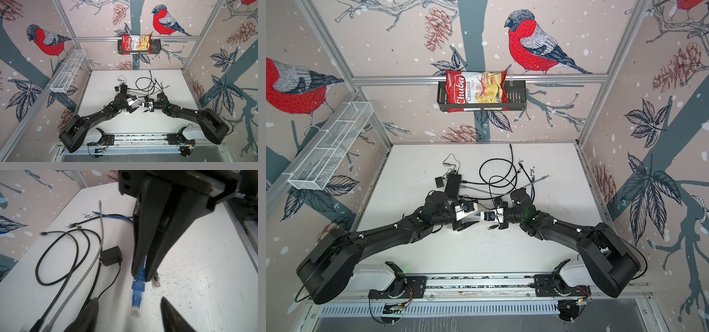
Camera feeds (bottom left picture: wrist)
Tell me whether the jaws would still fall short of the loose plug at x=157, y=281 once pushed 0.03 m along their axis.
Yes.

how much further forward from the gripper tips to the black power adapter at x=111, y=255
Around 141 mm to go.

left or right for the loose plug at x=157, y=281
The answer is right.

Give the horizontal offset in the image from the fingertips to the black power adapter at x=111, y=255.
40 mm to the left or so.

